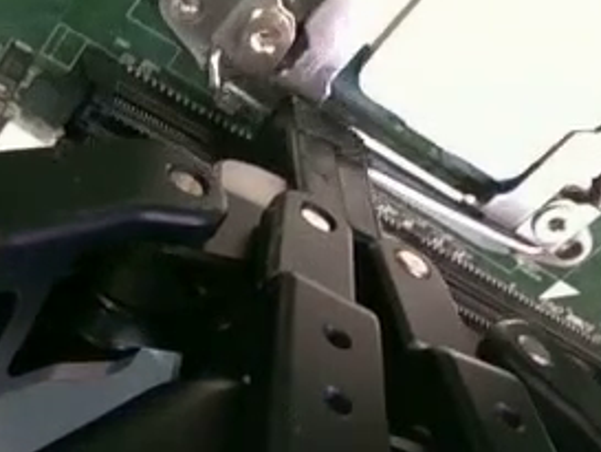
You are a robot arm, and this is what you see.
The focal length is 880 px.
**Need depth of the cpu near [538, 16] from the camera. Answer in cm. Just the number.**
14.3

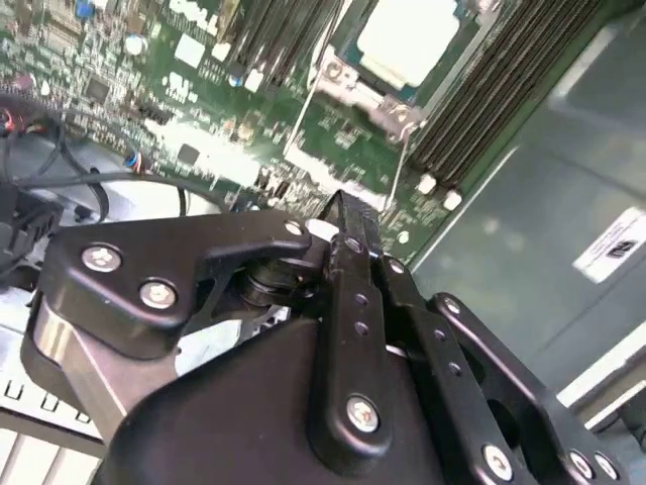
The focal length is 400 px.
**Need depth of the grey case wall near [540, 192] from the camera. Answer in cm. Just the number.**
20.6

